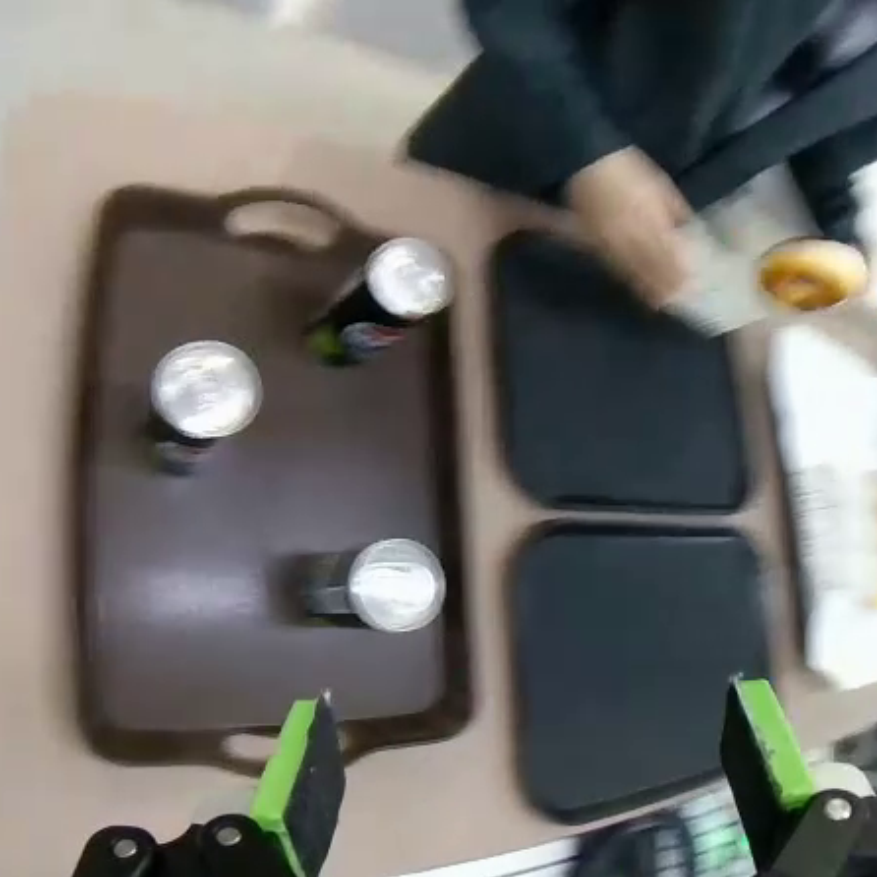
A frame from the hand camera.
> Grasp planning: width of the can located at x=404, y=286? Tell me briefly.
Maybe 4 centimetres.
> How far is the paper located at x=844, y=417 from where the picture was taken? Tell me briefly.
Close to 87 centimetres.
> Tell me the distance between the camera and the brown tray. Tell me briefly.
Looks like 43 centimetres.
